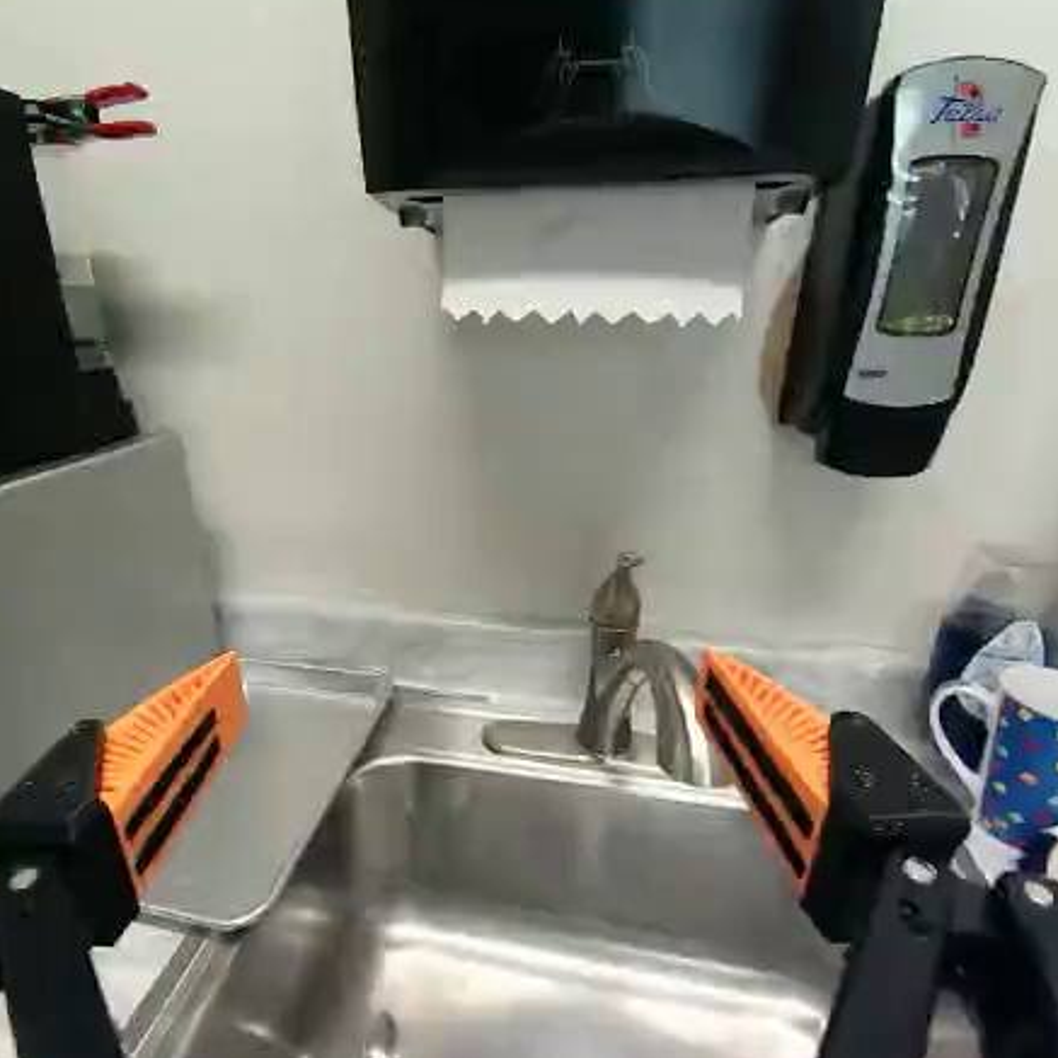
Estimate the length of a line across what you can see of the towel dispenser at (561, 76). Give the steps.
Physical size ≈ 28.9 cm
Edge pixels: (357, 76), (867, 76)
Apparent size = 867 - 357 = 510 px
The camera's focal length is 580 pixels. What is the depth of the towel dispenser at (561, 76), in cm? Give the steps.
Depth = focal length · physical size / apparent size = 580 · 28.9 / 510 = 32.9 cm
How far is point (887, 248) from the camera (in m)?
0.43
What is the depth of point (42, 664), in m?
0.49
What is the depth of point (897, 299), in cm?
43.5
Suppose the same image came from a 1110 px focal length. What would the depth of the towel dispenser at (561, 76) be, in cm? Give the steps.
Depth = focal length · physical size / apparent size = 1110 · 28.9 / 510 = 62.9 cm
